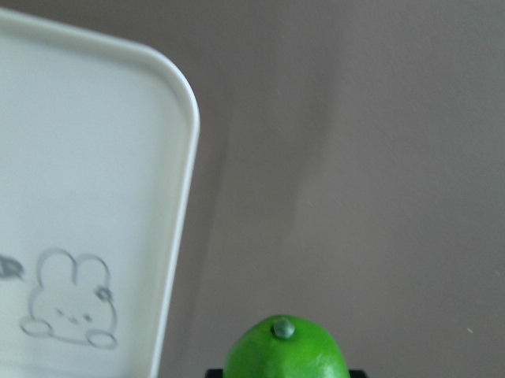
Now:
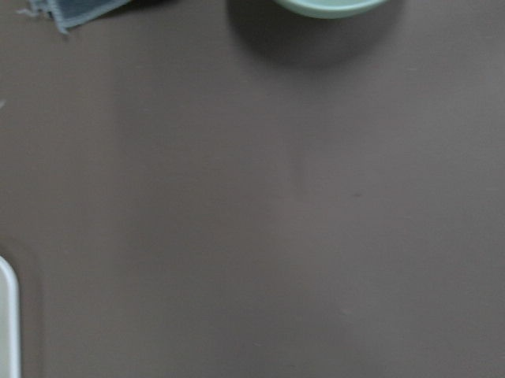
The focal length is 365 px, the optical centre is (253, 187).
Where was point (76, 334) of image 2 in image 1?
[276, 219]
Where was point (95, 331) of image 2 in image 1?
[304, 221]
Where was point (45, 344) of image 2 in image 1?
[226, 226]
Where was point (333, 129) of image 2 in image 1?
out of view
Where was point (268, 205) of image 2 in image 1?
out of view
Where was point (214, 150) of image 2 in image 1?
out of view
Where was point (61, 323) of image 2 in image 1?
[258, 201]
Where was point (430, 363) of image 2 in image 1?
out of view
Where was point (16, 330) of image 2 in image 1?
[188, 200]
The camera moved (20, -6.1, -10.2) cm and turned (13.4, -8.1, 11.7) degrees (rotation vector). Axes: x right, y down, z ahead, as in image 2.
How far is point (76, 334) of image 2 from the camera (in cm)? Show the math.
Same point in image 1: (276, 219)
Lens distortion: small
With the camera's turn undone = (276, 219) rotated by (-13.4, 8.1, -11.7) degrees = (347, 298)
Parallax in x = 347 - 76 = 271 px
Pixels from centre = 347 - 253 = 94 px
Depth = (focal length * move right - pixels from centre * move ahead) / parallax = (365 * 20 - 94 * (-10.2)) / 271 = (7300 - (-958.8)) / 271 = 8258.8 / 271 = 30.5 cm
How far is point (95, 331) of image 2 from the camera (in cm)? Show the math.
Same point in image 1: (304, 221)
Lens distortion: small
With the camera's turn undone = (304, 221) rotated by (-13.4, 8.1, -11.7) degrees = (377, 295)
Parallax in x = 377 - 95 = 282 px
Pixels from centre = 377 - 253 = 124 px
Depth = (focal length * move right - pixels from centre * move ahead) / parallax = (365 * 20 - 124 * (-10.2)) / 282 = (7300 - (-1264.8)) / 282 = 8564.8 / 282 = 30.4 cm
